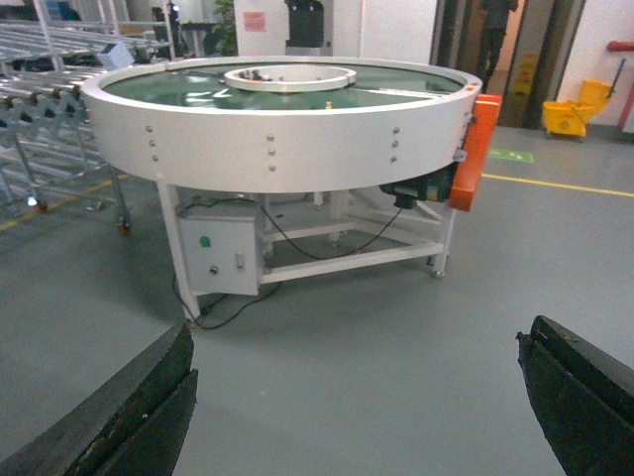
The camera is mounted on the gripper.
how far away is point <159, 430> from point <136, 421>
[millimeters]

9 millimetres

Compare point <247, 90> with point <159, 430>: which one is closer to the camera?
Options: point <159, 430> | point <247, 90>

point <159, 430>

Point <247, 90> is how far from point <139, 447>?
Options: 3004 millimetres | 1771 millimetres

1771 millimetres

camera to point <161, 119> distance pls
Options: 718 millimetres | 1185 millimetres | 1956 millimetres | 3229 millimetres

1185 millimetres

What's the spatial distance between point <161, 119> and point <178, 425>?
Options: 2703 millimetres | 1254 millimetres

1254 millimetres

